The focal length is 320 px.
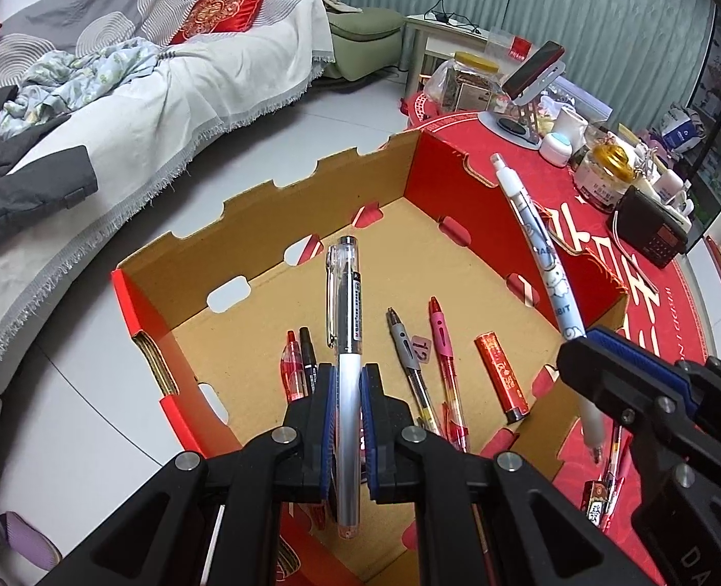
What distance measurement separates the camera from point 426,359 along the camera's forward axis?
233 mm

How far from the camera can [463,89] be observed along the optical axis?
1.849ft

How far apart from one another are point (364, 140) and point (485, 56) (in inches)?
28.60

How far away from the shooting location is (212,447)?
0.121 meters

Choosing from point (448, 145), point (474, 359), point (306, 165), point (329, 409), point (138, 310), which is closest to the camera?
point (329, 409)

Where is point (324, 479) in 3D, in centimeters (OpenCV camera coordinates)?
(-0.8, 4.6, 6.7)

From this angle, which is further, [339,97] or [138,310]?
[339,97]

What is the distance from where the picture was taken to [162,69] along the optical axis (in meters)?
0.566

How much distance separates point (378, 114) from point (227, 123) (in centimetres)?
86.5

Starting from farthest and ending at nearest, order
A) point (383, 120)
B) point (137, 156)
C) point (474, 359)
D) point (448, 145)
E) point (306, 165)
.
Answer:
point (383, 120) → point (306, 165) → point (137, 156) → point (448, 145) → point (474, 359)

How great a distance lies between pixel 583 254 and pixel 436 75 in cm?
70.6

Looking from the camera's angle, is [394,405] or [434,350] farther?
[434,350]

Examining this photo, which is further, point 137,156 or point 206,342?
point 137,156

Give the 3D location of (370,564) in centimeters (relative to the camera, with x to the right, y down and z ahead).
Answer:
(0.9, 17.6, 14.7)

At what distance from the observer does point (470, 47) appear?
103.0 centimetres

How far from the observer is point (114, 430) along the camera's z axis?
0.500 metres

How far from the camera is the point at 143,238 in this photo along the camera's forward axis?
800 millimetres

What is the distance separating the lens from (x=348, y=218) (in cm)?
29.7

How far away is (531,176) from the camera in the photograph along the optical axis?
0.429m

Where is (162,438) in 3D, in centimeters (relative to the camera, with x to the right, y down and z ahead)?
(-42.0, 31.2, 52.0)

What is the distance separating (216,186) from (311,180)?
35.82 inches

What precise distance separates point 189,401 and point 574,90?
804 millimetres

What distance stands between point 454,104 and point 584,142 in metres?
0.308
